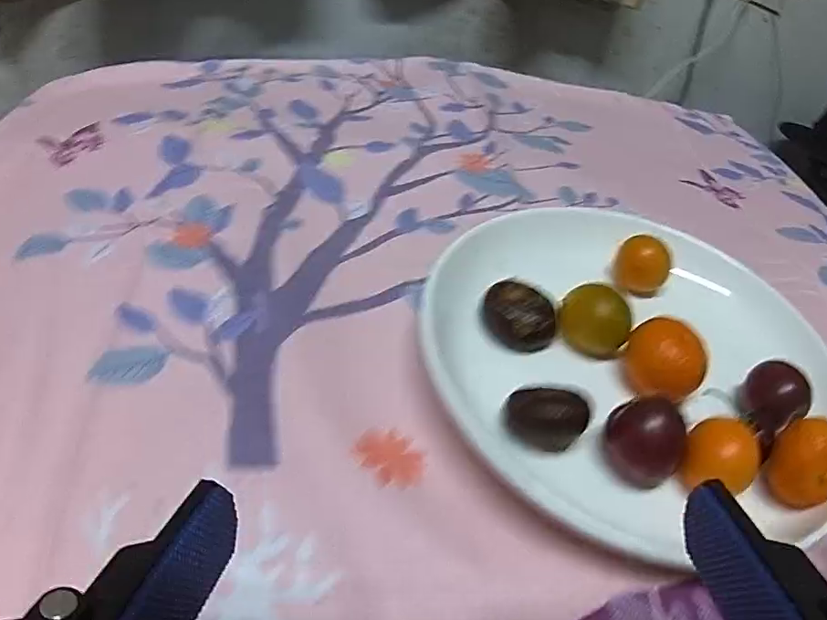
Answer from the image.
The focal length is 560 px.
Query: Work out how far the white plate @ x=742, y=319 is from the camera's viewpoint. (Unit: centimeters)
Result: 34.5 cm
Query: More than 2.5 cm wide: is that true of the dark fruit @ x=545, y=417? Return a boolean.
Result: True
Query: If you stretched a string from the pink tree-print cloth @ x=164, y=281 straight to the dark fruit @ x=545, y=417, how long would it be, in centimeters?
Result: 22.4 cm
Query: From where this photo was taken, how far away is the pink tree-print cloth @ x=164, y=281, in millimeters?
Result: 292 mm
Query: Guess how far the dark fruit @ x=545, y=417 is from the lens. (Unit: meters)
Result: 0.233 m
